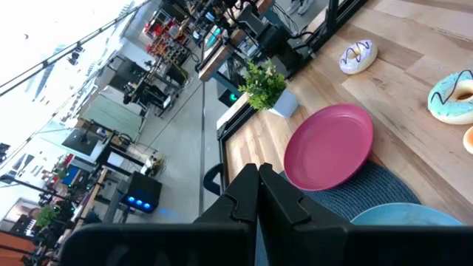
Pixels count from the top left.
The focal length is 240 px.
Input: Report fingertip-to-blue plate at (392,213) range.
[a] 31.2 cm
[b] 6.6 cm
[c] 68.0 cm
[d] 14.3 cm
Output: a
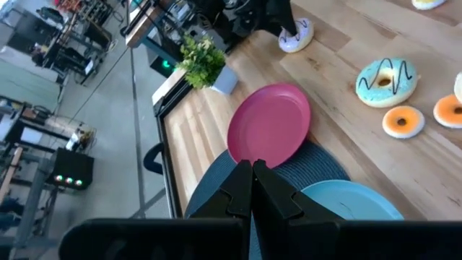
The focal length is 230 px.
Input: Report fingertip-to-blue plate at (350,199) range.
[a] 60.5 cm
[b] 29.9 cm
[c] 247.7 cm
[d] 122.4 cm
Output: b
